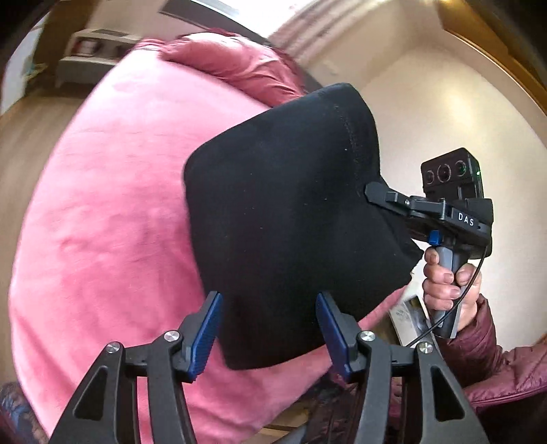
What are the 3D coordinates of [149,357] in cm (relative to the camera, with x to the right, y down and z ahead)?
(-4.6, 4.6, 6.1)

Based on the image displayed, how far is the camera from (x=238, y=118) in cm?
58.5

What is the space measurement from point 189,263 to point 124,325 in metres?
0.11

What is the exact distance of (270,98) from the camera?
3.331 ft

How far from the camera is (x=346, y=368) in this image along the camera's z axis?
66 mm

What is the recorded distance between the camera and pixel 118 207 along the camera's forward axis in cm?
19.8

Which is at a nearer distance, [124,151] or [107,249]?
[107,249]

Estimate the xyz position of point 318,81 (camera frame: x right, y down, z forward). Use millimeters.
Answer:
(501, -1609, 1680)

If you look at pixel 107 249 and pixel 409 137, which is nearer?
pixel 107 249

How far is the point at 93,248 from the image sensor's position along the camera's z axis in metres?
0.16

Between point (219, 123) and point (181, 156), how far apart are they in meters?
0.23

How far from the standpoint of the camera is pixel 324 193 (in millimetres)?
157

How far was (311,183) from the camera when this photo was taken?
15.6cm

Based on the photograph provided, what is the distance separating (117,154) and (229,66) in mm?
922

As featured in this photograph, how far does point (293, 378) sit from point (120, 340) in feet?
0.70

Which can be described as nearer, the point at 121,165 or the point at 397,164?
the point at 121,165

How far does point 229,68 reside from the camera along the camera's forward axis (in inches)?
31.10
